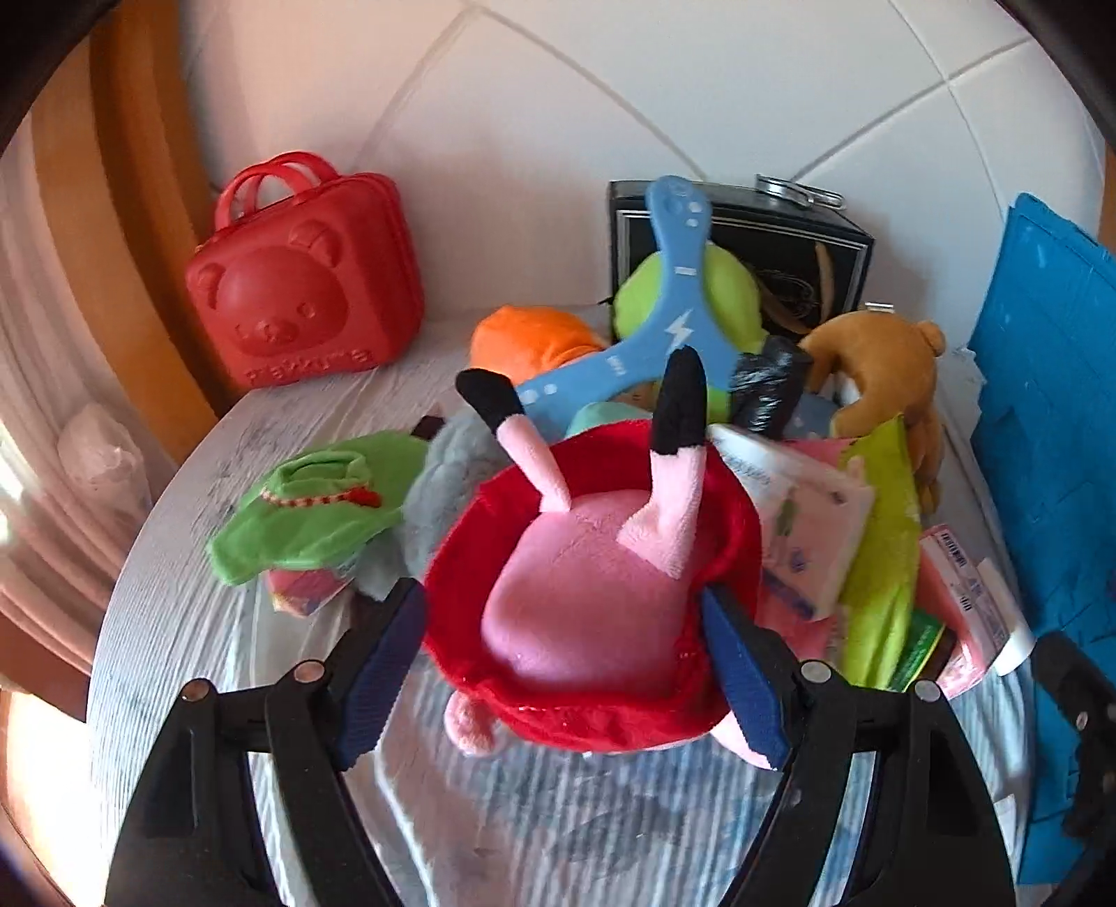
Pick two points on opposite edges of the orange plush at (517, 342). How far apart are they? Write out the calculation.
Real span ≈ 11.0 cm
Endpoints: (470, 362), (577, 318)
Span in pixels = sqrt((577 - 470)^2 + (362 - 318)^2) = 116 px
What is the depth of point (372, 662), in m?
0.08
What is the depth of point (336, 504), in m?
0.28
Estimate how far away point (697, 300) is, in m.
0.29
